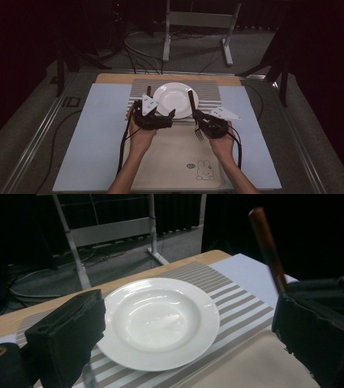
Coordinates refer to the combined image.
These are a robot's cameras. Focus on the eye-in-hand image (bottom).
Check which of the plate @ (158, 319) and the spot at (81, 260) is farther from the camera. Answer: the spot at (81, 260)
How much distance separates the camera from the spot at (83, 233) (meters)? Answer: approximately 1.497 m
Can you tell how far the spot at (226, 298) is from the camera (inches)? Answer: approximately 15.3 in
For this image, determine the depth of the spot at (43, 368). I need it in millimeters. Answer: approximately 58 mm
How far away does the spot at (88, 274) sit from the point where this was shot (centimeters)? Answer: approximately 159.8 cm
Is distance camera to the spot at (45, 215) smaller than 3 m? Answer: yep
